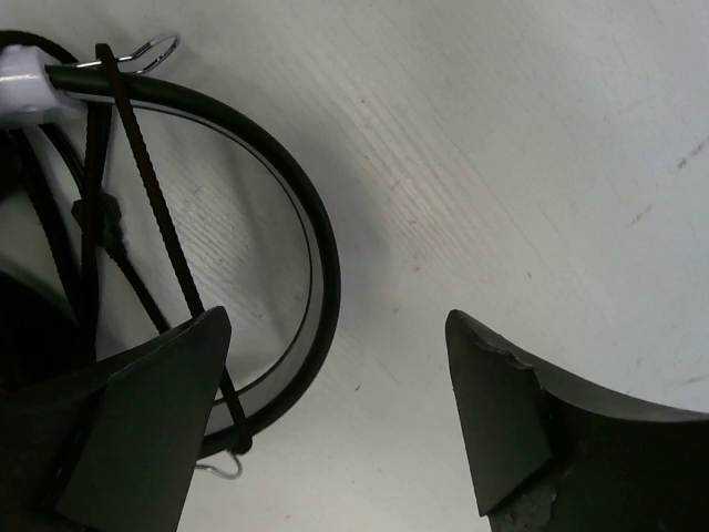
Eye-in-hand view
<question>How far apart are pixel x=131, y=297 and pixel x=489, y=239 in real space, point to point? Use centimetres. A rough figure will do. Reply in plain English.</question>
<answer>Pixel x=489, y=239 lies at a distance from pixel x=131, y=297 of about 17 cm.</answer>
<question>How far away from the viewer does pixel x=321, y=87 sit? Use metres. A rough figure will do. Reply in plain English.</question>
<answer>Measured from the camera, pixel x=321, y=87 is 0.18 m away.</answer>
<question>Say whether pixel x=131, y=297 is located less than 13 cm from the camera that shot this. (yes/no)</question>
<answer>no</answer>
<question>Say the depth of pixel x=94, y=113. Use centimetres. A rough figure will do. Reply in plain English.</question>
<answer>From the lens, pixel x=94, y=113 is about 17 cm away.</answer>
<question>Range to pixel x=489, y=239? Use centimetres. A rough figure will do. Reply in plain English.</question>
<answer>The camera sees pixel x=489, y=239 at a depth of 21 cm.</answer>
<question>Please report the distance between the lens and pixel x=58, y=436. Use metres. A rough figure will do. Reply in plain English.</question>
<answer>Pixel x=58, y=436 appears at a camera distance of 0.06 m.</answer>
